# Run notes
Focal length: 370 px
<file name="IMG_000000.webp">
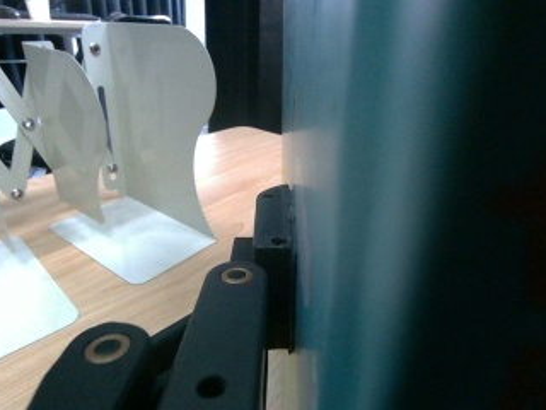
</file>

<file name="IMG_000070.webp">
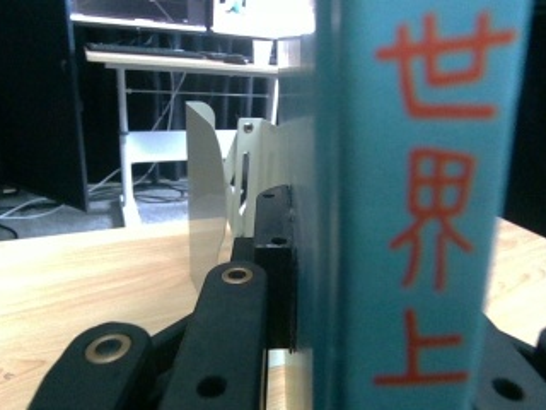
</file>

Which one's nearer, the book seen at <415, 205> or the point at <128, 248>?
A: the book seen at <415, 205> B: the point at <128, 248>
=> A
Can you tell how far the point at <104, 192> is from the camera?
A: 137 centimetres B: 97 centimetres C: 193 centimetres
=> C
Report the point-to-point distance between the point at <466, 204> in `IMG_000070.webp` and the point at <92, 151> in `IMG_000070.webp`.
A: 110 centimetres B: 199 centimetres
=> B
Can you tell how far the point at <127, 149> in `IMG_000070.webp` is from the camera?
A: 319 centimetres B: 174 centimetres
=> B
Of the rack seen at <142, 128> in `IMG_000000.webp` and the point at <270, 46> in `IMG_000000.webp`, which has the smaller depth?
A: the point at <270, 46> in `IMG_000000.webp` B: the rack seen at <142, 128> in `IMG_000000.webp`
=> B
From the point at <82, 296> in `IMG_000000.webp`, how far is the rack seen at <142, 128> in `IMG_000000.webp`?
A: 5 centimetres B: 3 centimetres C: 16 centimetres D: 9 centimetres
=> C
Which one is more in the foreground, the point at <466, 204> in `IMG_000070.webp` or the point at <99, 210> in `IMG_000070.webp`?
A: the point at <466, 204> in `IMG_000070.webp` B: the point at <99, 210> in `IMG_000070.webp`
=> A
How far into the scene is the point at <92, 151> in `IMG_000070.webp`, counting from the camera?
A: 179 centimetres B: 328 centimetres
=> A
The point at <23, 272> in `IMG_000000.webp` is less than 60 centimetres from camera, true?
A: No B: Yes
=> B
